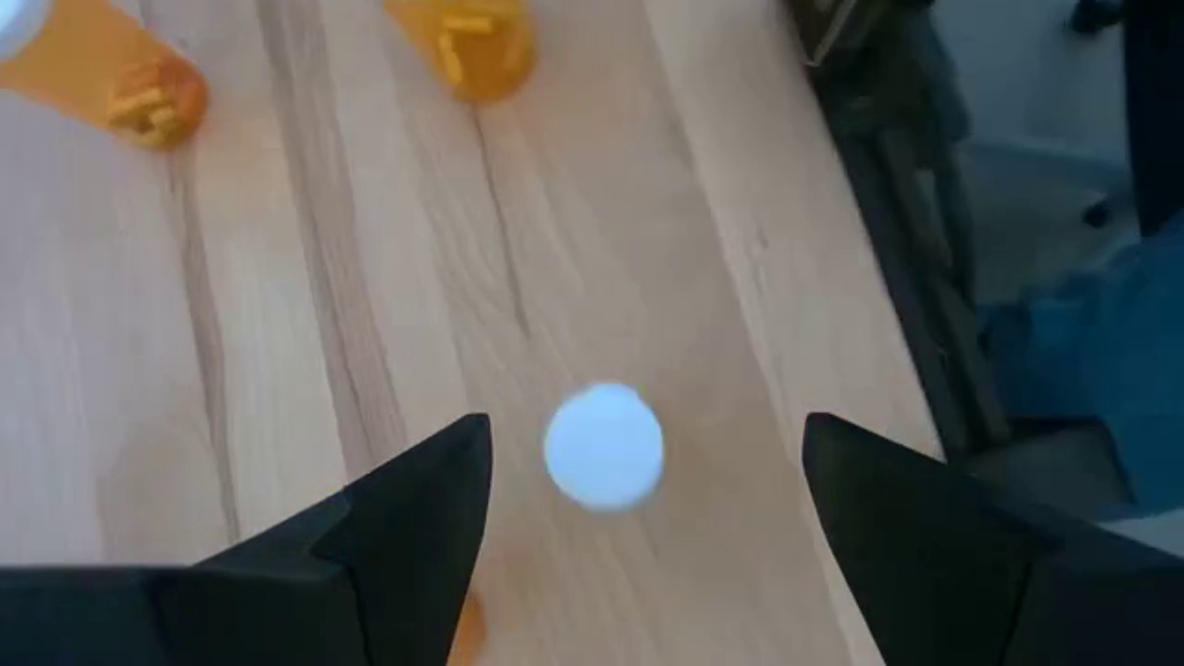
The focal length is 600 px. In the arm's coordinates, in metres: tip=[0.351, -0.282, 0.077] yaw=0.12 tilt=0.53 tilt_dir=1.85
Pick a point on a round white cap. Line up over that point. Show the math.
Round white cap: pixel (602, 446)
Going straight down, the gripper lands at: (653, 443)
Error right in the image: about -0.012 m
Error up in the image: about -0.001 m
Image right, in the arm's axes = (cos(yaw), sin(yaw)) = (cos(0.12), sin(0.12)) = (0.993, 0.120)
Image up, in the arm's axes = (-sin(yaw), cos(yaw)) = (-0.120, 0.993)
Move = error right * image right + error up * image up = -0.012 * (0.993, 0.120) + (-0.001) * (-0.120, 0.993) = (-0.012, -0.002) m
Goal = tip + move = (0.351, -0.282) + (-0.012, -0.002) = (0.339, -0.284) m
Distance to move = sqrt((-0.012)^2 + (-0.002)^2) = 0.012 m
Lined up before moving (within 0.02 m)? 0.012 < 0.02, so yes
